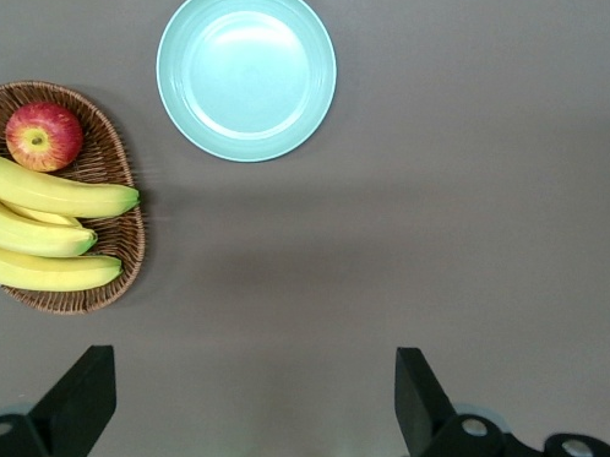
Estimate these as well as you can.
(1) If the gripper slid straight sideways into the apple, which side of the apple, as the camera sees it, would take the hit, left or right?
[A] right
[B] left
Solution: [A] right
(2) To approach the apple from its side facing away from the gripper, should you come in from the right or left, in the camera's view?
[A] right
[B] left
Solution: [B] left
